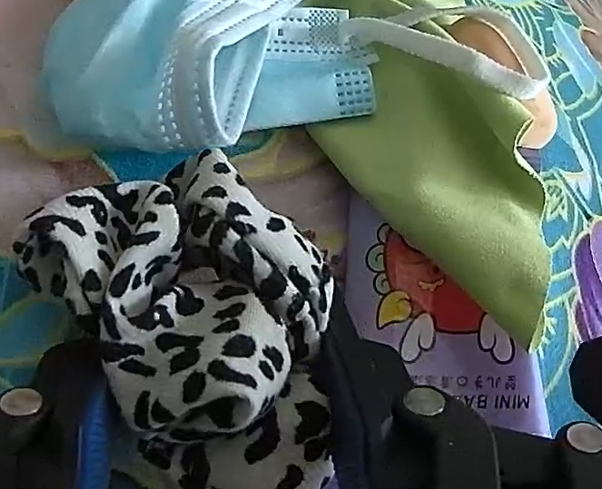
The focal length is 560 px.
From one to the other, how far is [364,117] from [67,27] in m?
0.084

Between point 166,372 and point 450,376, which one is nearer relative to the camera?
point 166,372

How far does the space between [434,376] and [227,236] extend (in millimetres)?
66

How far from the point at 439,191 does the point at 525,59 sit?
0.054 metres

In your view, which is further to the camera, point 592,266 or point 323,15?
point 592,266

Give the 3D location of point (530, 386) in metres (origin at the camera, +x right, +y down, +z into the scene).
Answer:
(0.059, 0.037, 0.131)

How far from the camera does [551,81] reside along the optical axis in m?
0.205

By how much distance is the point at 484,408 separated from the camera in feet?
0.429

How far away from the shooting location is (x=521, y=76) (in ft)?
0.444

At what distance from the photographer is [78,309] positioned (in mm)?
91

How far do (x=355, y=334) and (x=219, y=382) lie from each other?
0.096 feet

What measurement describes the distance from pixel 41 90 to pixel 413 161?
103mm

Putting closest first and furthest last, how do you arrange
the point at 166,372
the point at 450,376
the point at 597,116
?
the point at 166,372
the point at 450,376
the point at 597,116

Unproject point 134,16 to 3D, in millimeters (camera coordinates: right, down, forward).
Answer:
(-39, -54, 120)

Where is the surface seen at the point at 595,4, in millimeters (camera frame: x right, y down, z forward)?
(162, -118, 247)

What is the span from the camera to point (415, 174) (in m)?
0.139

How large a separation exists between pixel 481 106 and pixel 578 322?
3.28 inches

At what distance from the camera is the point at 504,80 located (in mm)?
134

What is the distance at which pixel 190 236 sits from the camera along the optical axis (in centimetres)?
10.3

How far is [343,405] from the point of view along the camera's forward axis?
0.089 m

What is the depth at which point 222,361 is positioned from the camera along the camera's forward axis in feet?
0.285

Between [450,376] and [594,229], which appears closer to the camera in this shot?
[450,376]

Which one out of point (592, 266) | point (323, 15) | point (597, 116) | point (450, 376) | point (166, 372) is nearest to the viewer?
point (166, 372)
